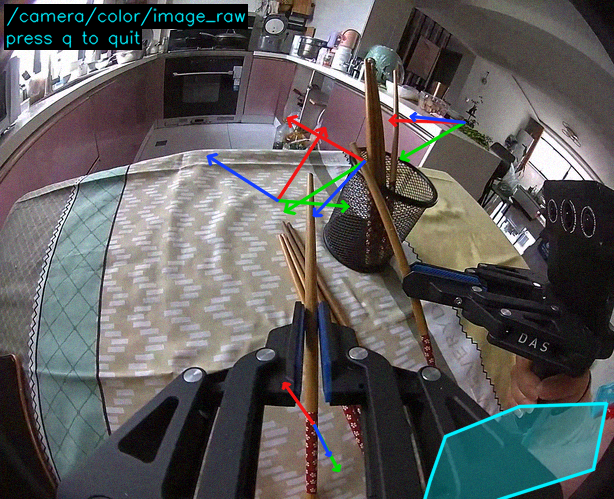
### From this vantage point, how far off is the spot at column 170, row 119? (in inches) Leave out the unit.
70.8

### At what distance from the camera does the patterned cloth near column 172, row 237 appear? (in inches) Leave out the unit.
8.0

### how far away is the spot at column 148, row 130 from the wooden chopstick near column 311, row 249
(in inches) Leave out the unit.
91.7

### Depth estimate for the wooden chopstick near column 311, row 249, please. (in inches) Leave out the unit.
6.1

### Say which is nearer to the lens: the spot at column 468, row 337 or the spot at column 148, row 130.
spot at column 468, row 337

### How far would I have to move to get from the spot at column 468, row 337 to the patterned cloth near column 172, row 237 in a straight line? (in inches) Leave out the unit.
13.1

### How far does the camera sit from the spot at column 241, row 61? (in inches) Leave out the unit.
64.1

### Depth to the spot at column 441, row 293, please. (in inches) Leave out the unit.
5.0

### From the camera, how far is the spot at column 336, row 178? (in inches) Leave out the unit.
13.8

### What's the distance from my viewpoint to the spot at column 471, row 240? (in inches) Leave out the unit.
13.8

